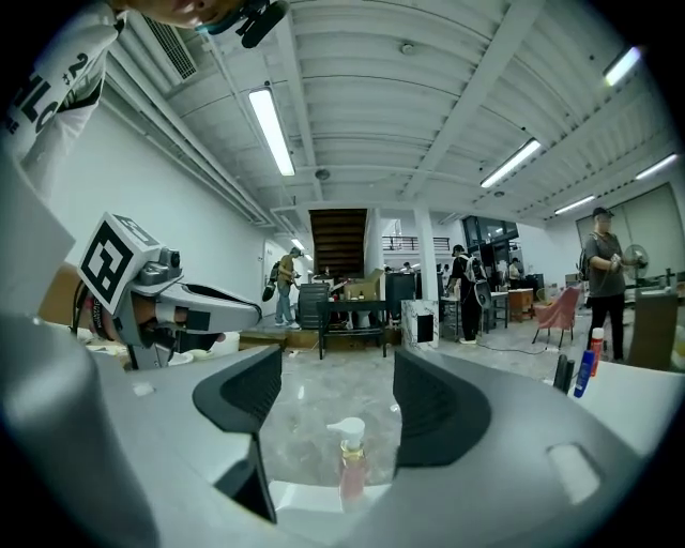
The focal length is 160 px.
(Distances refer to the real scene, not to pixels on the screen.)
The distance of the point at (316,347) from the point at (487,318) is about 3.3 m.
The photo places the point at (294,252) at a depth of 3.1 m.
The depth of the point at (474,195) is 2.7 m.
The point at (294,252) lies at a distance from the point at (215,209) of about 1.6 m.
